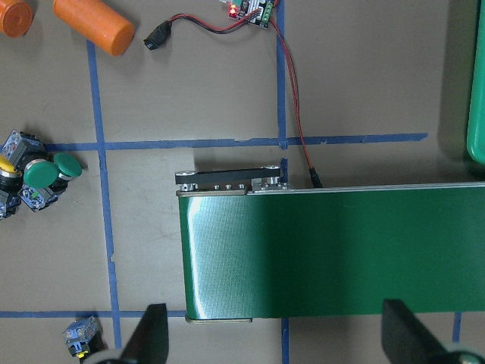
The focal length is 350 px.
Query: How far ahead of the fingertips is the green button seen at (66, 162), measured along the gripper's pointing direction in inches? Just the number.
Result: 11.6
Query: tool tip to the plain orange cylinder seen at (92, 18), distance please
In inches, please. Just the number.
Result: 15.4
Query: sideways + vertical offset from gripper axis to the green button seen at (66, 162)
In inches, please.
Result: left: 9.5 / up: 2.1
